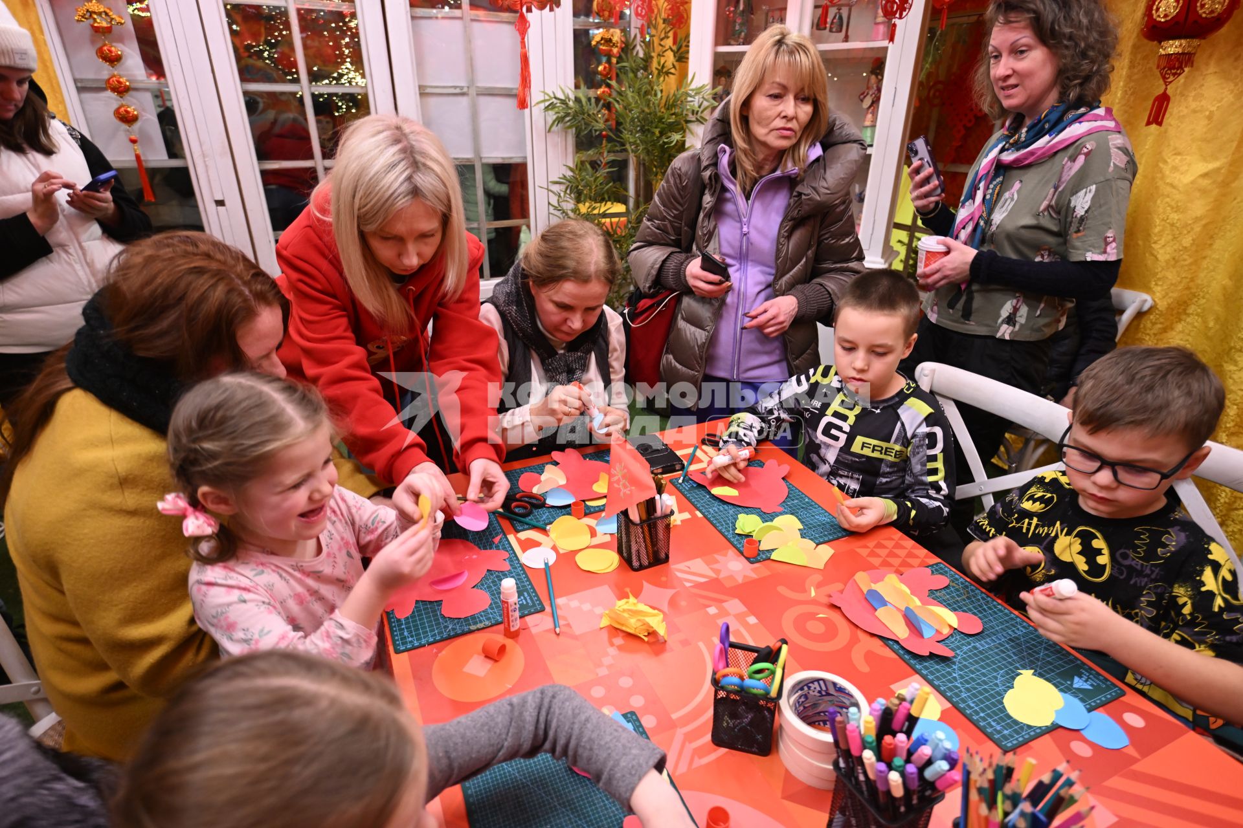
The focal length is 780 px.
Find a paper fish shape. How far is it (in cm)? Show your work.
Position in the image: (898, 606)
Opposite edges: (830, 592), (977, 632)
Apparent span = sqrt((977 - 830)^2 + (632 - 592)^2) = 152 px
True span ≈ 18.3 cm
Distance from the camera = focal length * true span / apparent span = 780 * 18.3 / 152 = 93.9 cm
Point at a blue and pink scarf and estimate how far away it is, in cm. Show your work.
Position in the image: (1021, 154)
Opposite edges: (946, 303), (1098, 105)
Apparent span = sqrt((1098 - 946)^2 + (303 - 105)^2) = 250 px
True span ≈ 45.1 cm
Distance from the camera = focal length * true span / apparent span = 780 * 45.1 / 250 = 140.7 cm
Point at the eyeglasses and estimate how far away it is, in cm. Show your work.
Position in the image: (1117, 468)
Opposite edges: (1058, 449), (1172, 475)
Apparent span = sqrt((1172 - 1058)^2 + (475 - 449)^2) = 117 px
True span ≈ 14.3 cm
Distance from the camera = focal length * true span / apparent span = 780 * 14.3 / 117 = 95.3 cm
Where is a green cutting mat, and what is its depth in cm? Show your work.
Position in the image: (998, 663)
Opposite edges: (882, 638), (1095, 708)
Apparent span = sqrt((1095 - 882)^2 + (708 - 638)^2) = 224 px
True span ≈ 24.8 cm
Distance from the camera = focal length * true span / apparent span = 780 * 24.8 / 224 = 86.4 cm
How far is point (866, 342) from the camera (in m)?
1.279
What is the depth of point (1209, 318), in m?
1.566
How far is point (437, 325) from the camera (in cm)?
134.3
